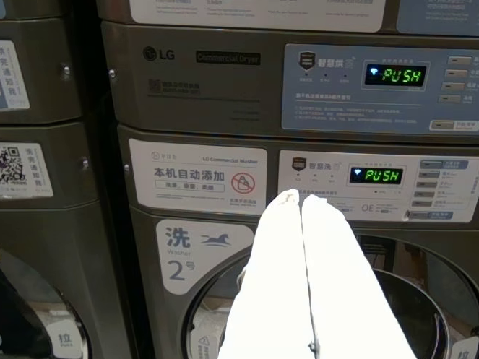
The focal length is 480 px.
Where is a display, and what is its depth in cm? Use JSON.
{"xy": [383, 75], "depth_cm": 56.0}
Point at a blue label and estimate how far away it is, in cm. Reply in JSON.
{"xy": [460, 6], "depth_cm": 51.5}
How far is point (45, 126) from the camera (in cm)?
64.0
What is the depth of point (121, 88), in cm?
60.7
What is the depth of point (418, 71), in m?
0.557
